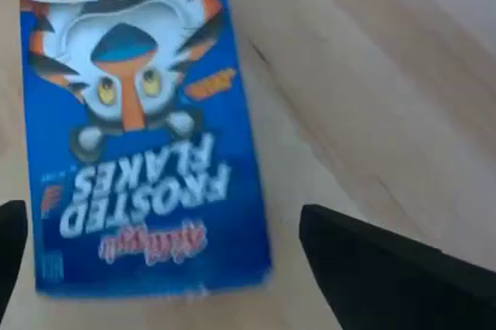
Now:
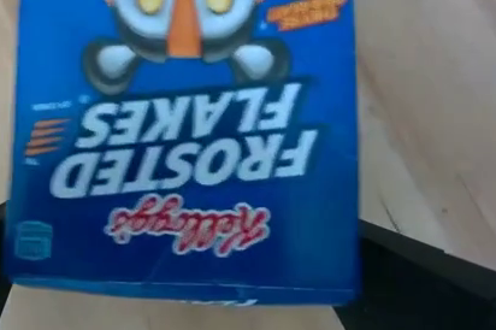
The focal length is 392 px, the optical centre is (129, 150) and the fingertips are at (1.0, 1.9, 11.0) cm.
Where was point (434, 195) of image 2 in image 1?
[356, 193]
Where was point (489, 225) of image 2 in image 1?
[403, 210]
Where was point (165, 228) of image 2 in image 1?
[138, 249]
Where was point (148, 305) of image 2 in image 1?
[146, 306]
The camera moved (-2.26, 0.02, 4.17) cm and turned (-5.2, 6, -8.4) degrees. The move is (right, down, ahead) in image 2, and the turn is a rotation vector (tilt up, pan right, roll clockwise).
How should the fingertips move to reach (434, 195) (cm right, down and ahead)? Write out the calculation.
Same point in image 1: (356, 193)
Lens distortion: small
Corrected for the turn = (356, 193) rotated by (5.2, -6, 8.4) degrees = (297, 184)
Shift in x = 297 − 434 = -137 px
Pixels from centre = 297 − 129 = 168 px
Depth = (focal length × move right − pixels from centre × move ahead) / shift = (392 × (-2.26) − 168 × 4.17) / (-137) = (-885.92 − 700.56) / (-137) = -1586.48 / (-137) = 11.6 cm
Right of the camera = (x − centre x) × depth / focal length = (434 − 129) × 11.6 / 392 = 9.0 cm
Down from the camera = (y − centre y) × depth / focal length = (195 − 150) × 11.6 / 392 = 1.3 cm
Offset = (right, down, depth) − fingertips = (9.0, 1.3, 11.6) − (1.0, 1.9, 11.0) = (8.0, -0.6, 0.6) cm
Would the fingertips close on that exact spot? no
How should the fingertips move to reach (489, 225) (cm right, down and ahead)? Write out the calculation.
Same point in image 1: (403, 210)
Lens distortion: small
Corrected for the turn = (403, 210) rotated by (5.2, -6, 8.4) degrees = (335, 205)
Shift in x = 335 − 489 = -154 px
Pixels from centre = 335 − 129 = 206 px
Depth = (focal length × move right − pixels from centre × move ahead) / shift = (392 × (-2.26) − 206 × 4.17) / (-154) = (-885.92 − 859.02) / (-154) = -1744.94 / (-154) = 11.3 cm
Right of the camera = (x − centre x) × depth / focal length = (489 − 129) × 11.3 / 392 = 10.4 cm
Down from the camera = (y − centre y) × depth / focal length = (225 − 150) × 11.3 / 392 = 2.2 cm
Offset = (right, down, depth) − fingertips = (10.4, 2.2, 11.3) − (1.0, 1.9, 11.0) = (9.4, 0.3, 0.3) cm
Would the fingertips close on that exact spot? no
